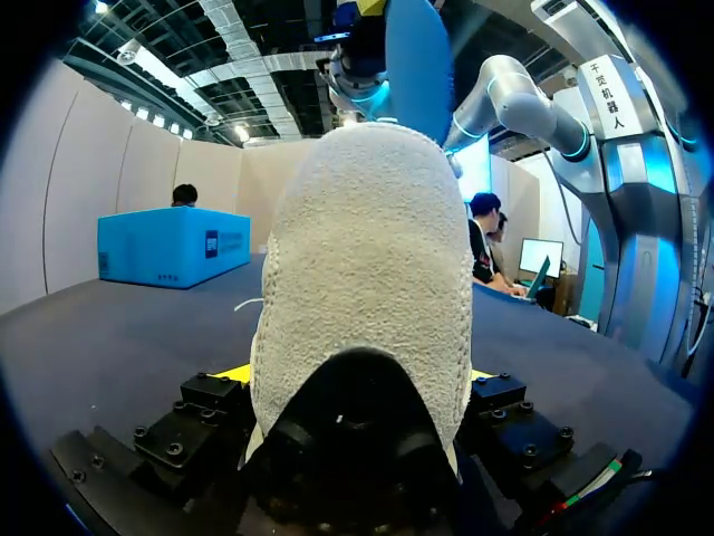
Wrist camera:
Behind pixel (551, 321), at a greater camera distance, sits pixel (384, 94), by 5.1 cm.
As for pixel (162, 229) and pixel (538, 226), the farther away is pixel (538, 226).
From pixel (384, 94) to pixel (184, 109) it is 611.6 cm.
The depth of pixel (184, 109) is 337.1 cm.
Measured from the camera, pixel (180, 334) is 18.0 cm away.
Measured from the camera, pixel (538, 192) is 225.5 cm away.
